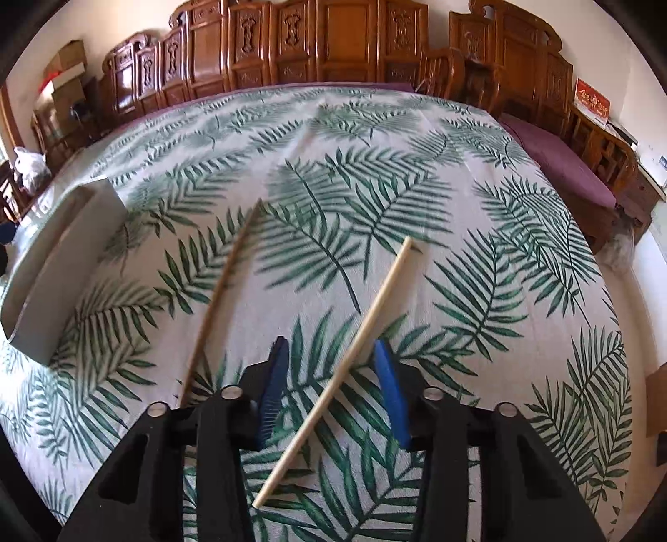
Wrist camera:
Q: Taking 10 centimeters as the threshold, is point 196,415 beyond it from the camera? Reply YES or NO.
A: NO
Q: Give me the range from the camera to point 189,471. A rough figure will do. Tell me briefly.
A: It's about 9 centimeters away.
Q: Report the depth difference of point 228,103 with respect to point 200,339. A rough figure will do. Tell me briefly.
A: Point 228,103 sits 28 centimeters further back.
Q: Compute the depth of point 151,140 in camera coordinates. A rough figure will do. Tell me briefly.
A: 36 centimeters, roughly.
